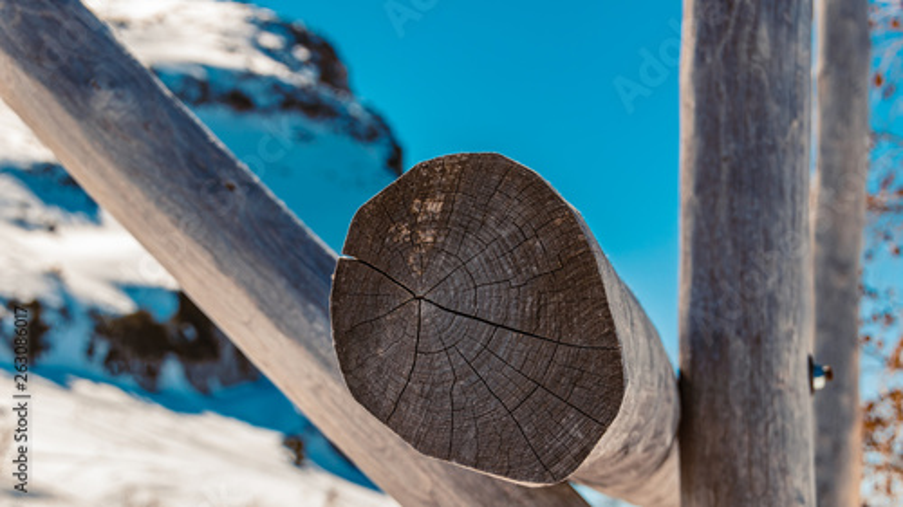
Please compare the wooden log @ (502, 334) and the point at (748, 56) and say which is nearer to the camera. -> wooden log @ (502, 334)
Depth to the point at (174, 152), please. Answer in centimeters. Roughly is fine. Just the number. -> 74
Camera distance of the point at (490, 257) (centimeters)? Roughly is fine. Just the number. -> 64
